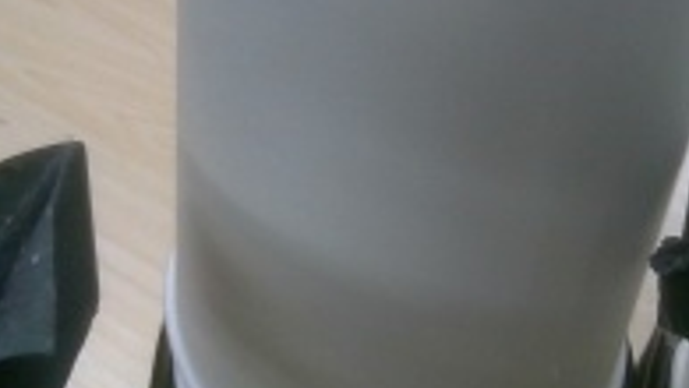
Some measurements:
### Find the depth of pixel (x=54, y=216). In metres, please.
The distance between the lens and pixel (x=54, y=216) is 0.082 m.

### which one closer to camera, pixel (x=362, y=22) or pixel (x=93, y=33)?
Between pixel (x=93, y=33) and pixel (x=362, y=22), the nearer to the camera turns out to be pixel (x=362, y=22).

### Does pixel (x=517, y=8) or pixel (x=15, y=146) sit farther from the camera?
Of pixel (x=517, y=8) and pixel (x=15, y=146), the more distant from the viewpoint is pixel (x=15, y=146).

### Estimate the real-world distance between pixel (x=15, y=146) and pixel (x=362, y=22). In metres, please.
distance from pixel (x=15, y=146) to pixel (x=362, y=22) is roughly 0.361 m

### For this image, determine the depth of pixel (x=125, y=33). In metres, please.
From the lens, pixel (x=125, y=33) is about 0.456 m away.

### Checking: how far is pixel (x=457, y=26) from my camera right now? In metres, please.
The camera sees pixel (x=457, y=26) at a depth of 0.069 m.

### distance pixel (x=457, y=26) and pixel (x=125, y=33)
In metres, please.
The distance separating pixel (x=457, y=26) and pixel (x=125, y=33) is roughly 0.422 m.

